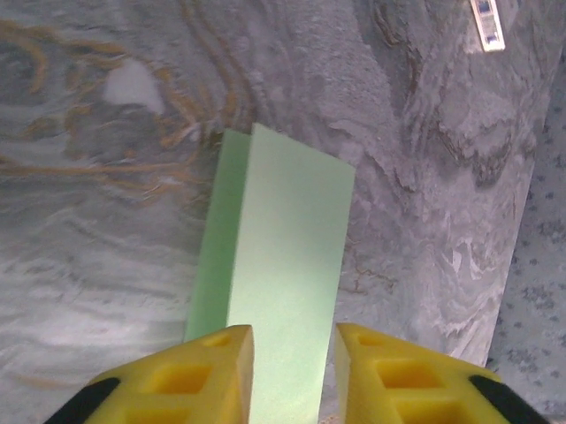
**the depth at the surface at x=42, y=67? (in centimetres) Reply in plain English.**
Seen from the camera, the surface at x=42, y=67 lies at a depth of 10.8 cm.

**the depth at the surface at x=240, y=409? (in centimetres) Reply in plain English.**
Seen from the camera, the surface at x=240, y=409 lies at a depth of 7.5 cm.

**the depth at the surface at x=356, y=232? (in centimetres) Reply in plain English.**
Seen from the camera, the surface at x=356, y=232 lies at a depth of 24.0 cm.

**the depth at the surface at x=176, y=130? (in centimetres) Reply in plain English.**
Seen from the camera, the surface at x=176, y=130 lies at a depth of 14.1 cm.

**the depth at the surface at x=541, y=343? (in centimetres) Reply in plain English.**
Seen from the camera, the surface at x=541, y=343 lies at a depth of 58.0 cm.

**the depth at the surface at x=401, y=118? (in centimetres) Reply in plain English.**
Seen from the camera, the surface at x=401, y=118 lies at a depth of 25.0 cm.

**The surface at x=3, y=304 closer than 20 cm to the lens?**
Yes

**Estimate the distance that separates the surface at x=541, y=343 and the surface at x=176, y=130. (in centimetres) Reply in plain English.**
The surface at x=541, y=343 and the surface at x=176, y=130 are 69.5 cm apart.

